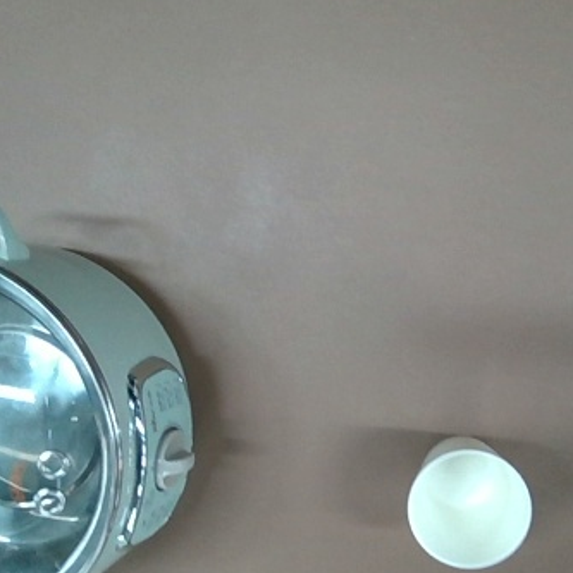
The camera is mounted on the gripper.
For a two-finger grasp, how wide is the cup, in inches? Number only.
3.0
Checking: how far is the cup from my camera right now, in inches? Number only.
16.6
